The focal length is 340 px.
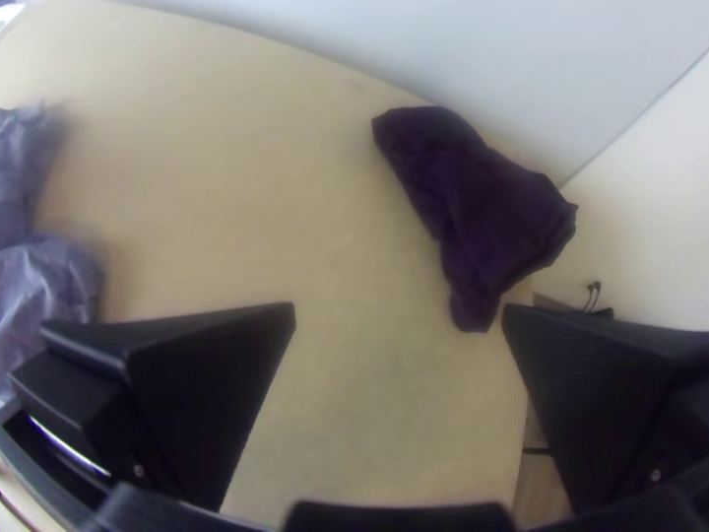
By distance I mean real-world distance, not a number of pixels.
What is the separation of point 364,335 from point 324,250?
9.5 centimetres

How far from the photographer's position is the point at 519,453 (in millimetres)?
314

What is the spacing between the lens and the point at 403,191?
0.404m

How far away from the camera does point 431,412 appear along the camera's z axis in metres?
0.312

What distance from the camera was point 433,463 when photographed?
291mm

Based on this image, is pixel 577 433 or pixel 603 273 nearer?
pixel 577 433

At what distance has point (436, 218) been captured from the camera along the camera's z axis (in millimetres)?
366

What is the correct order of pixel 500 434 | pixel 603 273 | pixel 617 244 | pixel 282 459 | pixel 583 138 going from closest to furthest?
pixel 282 459, pixel 500 434, pixel 583 138, pixel 617 244, pixel 603 273

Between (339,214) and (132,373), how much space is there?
332 millimetres

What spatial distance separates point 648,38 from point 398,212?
0.632 meters

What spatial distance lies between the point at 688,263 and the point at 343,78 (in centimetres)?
100.9

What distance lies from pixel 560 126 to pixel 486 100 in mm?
196

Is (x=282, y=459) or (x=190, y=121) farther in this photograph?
(x=190, y=121)

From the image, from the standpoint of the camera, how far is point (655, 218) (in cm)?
58.5

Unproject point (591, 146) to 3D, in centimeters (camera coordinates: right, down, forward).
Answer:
(58.3, -28.7, 65.0)

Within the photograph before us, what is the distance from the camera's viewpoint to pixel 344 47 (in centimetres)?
60.3

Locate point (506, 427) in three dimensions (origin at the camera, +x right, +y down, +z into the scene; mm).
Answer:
(162, 187, 323)

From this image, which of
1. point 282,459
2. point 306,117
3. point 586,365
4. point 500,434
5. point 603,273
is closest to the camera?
point 586,365

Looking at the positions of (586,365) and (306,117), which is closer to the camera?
(586,365)

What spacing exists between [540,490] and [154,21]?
1.873m

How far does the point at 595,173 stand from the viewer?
0.692 meters

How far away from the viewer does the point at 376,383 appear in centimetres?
31.1

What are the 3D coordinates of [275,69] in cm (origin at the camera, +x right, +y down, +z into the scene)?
(-12.6, -28.1, 42.6)
